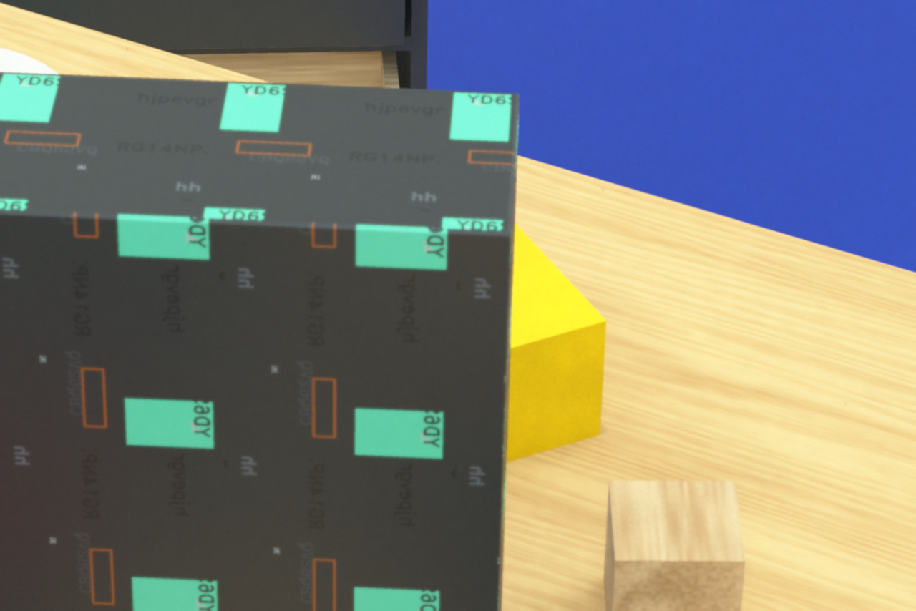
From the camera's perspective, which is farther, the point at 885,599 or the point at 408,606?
the point at 885,599

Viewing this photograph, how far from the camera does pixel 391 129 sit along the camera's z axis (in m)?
0.811

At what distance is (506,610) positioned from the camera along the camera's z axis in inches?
38.19

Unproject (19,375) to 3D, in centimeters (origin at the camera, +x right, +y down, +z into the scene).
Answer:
(-9.7, 1.6, 80.6)

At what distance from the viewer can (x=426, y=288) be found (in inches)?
31.00

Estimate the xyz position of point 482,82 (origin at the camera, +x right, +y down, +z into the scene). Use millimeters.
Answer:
(18, -166, 2728)

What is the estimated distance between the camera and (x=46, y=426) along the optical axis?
0.814 metres

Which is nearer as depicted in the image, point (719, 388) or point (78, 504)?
point (78, 504)

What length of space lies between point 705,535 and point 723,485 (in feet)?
0.072

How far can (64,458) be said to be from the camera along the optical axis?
2.685ft

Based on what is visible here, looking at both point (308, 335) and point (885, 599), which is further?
point (885, 599)

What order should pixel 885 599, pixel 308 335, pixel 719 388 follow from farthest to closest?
pixel 719 388, pixel 885 599, pixel 308 335

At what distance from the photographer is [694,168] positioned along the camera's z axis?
2638 mm

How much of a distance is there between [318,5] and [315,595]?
1.199 m

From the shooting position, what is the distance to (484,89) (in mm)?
2720

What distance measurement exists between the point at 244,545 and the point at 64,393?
5.7 centimetres

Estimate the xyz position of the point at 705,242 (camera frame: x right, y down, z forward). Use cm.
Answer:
(7.5, -1.9, 111.5)

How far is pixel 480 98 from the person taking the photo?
822 mm

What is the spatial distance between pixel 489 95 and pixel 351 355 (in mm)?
70

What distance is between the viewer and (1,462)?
82.0 centimetres

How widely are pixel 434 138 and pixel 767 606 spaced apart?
22.1cm

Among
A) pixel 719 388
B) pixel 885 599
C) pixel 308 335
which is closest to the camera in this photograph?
pixel 308 335

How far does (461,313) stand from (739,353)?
11.38 inches
